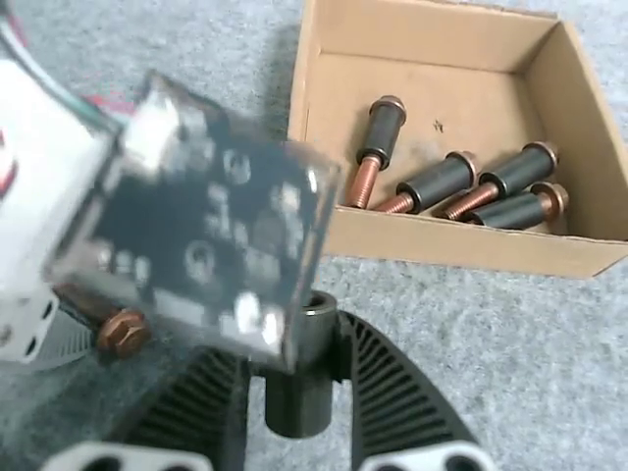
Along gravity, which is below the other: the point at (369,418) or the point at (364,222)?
point at (364,222)

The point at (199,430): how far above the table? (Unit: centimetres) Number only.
9

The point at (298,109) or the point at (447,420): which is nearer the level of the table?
point at (298,109)

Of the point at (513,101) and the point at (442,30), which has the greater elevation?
point at (442,30)

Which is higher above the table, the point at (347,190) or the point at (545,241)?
point at (545,241)

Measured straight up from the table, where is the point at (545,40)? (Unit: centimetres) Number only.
3

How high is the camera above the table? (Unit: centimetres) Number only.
18

